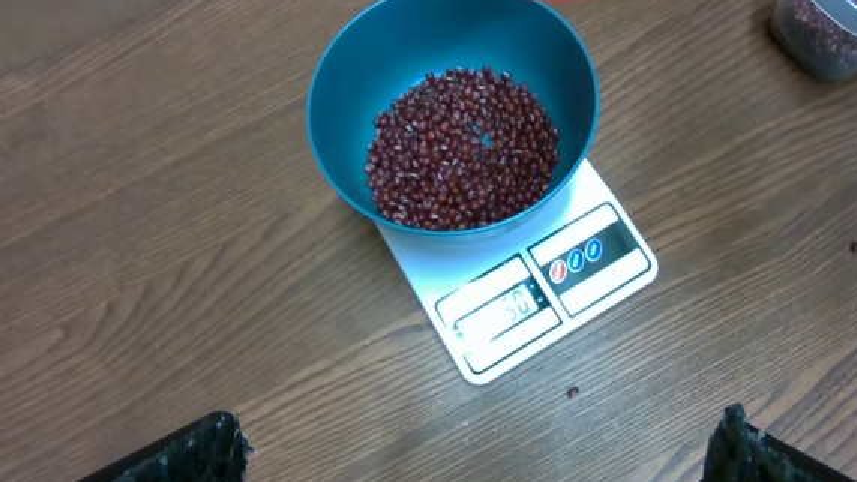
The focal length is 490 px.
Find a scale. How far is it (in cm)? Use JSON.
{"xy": [512, 289], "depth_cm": 32.7}
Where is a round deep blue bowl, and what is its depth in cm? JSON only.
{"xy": [411, 36], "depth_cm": 32.2}
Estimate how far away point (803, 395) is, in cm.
31.6
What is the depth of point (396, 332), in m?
0.342
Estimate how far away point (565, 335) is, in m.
0.335
